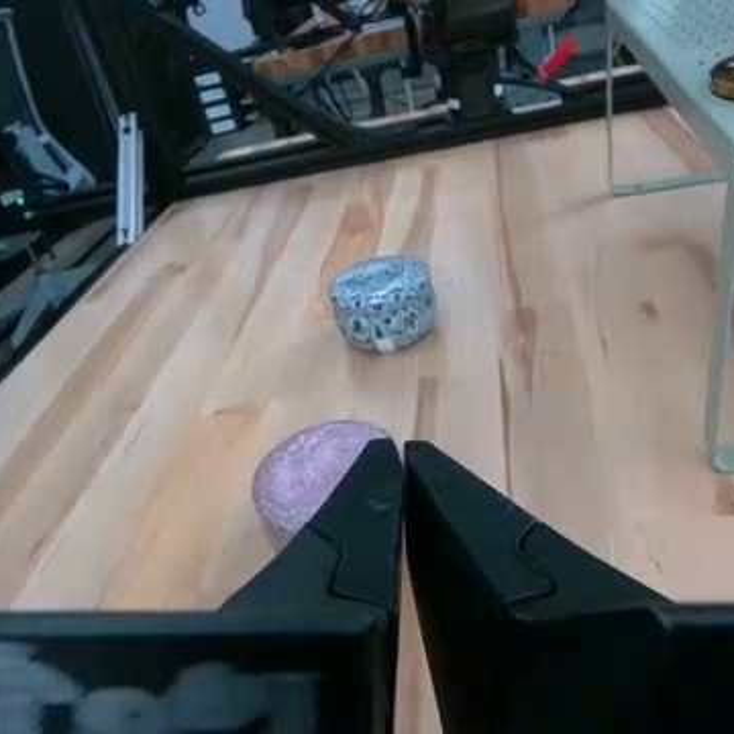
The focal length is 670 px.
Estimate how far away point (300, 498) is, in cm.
25.0
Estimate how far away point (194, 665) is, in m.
0.034
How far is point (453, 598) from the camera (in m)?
0.077
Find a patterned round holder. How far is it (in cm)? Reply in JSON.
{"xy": [382, 292], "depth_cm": 37.3}
